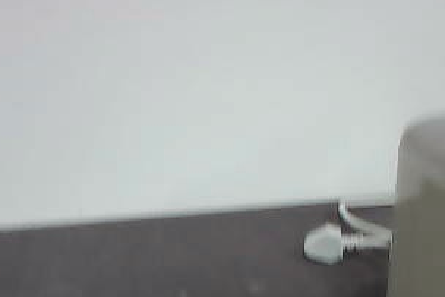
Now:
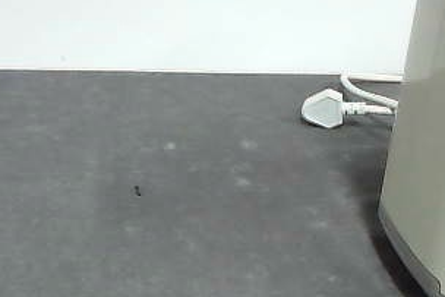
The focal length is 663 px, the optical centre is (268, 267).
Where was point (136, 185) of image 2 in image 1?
out of view
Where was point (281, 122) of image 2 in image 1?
[286, 259]
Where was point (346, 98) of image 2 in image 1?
[345, 231]
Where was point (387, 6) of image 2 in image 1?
[376, 138]
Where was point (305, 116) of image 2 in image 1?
[307, 254]
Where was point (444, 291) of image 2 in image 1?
out of view
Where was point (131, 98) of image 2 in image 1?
[144, 247]
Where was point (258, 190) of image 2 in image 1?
out of view
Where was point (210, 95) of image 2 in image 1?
[217, 237]
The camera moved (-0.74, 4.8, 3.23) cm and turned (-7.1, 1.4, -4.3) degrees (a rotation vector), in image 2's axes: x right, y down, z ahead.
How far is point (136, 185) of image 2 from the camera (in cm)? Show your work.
Same point in image 1: out of view, so can't triangulate
Estimated depth ≈ 48.6 cm
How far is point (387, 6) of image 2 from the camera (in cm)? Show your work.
Same point in image 1: (376, 138)
Lens distortion: small
With the camera's turn undone = (376, 138) rotated by (7.1, -1.4, 4.3) degrees = (375, 59)
Disparity in y = 59 - 6 = 53 px
Pixels from centre = 59 - 267 = -208 px
Depth = (focal length · move down - pixels from centre · move ahead) / disparity = (663 · 4.8 - (-208) · 3.23) / 53 = (3182.4 - (-671.84)) / 53 = 3854.24 / 53 = 72.7 cm
